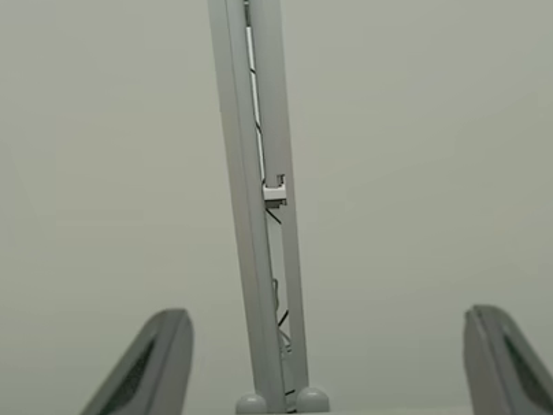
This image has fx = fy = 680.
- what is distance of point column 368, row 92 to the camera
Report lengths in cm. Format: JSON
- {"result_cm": 70.5}
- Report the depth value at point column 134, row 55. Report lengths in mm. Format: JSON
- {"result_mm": 716}
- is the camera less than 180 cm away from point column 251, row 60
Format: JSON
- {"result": true}
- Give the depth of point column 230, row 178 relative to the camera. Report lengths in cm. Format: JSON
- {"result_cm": 73.1}
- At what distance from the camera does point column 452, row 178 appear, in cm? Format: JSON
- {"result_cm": 70.8}
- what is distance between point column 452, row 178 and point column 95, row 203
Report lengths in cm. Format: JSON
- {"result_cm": 38.5}
